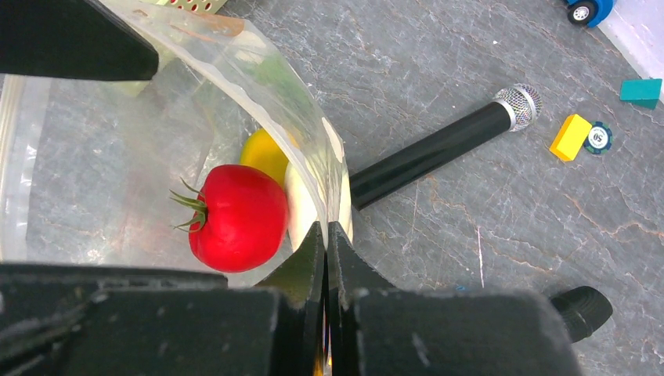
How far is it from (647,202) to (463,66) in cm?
28.3

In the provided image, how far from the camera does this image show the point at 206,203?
0.236 metres

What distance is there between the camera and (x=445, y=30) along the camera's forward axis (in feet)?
1.279

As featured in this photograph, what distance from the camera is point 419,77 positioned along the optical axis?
1.254 ft

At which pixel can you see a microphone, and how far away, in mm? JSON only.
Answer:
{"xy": [438, 153], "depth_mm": 346}

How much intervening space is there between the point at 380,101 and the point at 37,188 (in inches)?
14.06

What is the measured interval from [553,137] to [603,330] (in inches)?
9.21

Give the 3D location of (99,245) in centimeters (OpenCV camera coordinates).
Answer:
(-22.7, 5.6, 33.0)

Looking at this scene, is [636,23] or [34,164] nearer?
[34,164]

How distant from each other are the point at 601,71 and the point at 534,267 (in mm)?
256

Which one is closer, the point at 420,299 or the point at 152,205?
the point at 420,299

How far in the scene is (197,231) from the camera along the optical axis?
9.44 inches

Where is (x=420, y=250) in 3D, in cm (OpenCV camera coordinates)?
(9.9, 6.7, 37.1)

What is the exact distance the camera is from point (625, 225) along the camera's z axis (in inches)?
15.93

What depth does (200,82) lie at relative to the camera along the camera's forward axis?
34.0cm

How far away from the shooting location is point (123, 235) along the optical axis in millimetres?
333

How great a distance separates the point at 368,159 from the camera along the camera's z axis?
1.212 ft

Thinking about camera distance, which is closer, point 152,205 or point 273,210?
point 273,210
